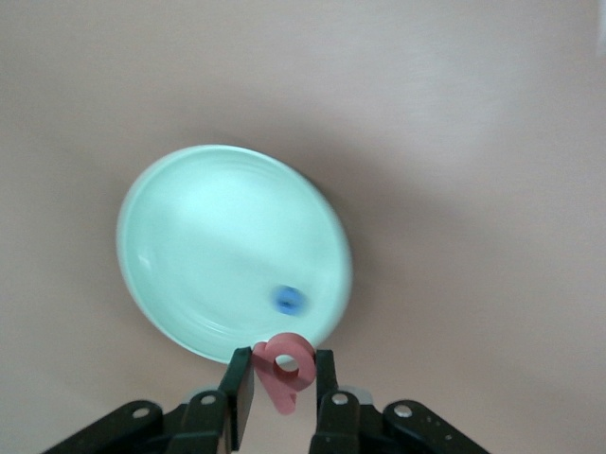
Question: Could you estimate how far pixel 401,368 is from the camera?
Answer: 13.4 in.

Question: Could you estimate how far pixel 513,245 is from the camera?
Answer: 11.4 in.

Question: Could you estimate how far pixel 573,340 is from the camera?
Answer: 12.0 in.

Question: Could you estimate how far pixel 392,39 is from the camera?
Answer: 10.1 in.

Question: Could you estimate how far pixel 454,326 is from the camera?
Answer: 12.5 in.

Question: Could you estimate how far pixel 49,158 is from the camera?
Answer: 13.0 in.

